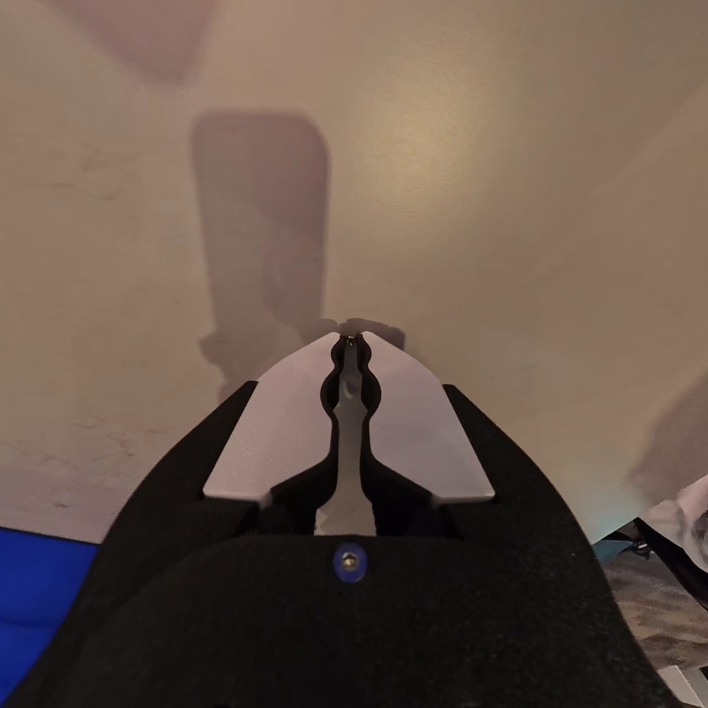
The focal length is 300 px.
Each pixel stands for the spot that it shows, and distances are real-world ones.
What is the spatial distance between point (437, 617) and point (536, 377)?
0.151 m

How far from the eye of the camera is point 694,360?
16.0cm

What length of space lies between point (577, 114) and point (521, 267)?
5.3 cm

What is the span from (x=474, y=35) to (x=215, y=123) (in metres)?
0.088

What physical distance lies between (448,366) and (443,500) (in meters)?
0.103

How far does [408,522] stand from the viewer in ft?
0.232

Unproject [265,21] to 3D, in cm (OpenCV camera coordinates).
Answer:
(-2.7, -10.0, 9.0)

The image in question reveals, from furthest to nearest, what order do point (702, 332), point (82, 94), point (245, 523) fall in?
1. point (702, 332)
2. point (82, 94)
3. point (245, 523)

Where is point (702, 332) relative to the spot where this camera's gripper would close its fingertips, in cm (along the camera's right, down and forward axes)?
(17.8, -0.3, 0.7)

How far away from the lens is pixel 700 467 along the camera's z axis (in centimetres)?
20.8

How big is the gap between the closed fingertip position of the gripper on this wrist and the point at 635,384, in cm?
16.3

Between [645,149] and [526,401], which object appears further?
[526,401]

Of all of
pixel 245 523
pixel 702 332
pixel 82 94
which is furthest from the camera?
pixel 702 332

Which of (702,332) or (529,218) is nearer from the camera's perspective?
(529,218)

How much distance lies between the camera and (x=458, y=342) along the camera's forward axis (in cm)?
15.0

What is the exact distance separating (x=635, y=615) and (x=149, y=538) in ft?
11.844

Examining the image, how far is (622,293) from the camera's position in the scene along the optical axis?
0.139 meters

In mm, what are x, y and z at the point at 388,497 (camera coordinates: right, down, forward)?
(8, 34, 71)

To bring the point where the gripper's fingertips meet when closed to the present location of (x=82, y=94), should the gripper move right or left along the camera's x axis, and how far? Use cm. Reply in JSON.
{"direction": "left", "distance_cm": 8.8}

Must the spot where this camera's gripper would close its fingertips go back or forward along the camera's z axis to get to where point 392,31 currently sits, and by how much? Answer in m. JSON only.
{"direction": "back", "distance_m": 0.053}

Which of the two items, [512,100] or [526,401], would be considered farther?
[526,401]

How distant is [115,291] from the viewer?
0.131m

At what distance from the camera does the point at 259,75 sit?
96 millimetres

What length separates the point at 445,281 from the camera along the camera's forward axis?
13.4 cm

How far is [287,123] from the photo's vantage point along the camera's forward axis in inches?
4.04

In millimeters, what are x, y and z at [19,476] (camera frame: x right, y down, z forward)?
(-216, 80, 192)

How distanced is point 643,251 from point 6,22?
0.238m
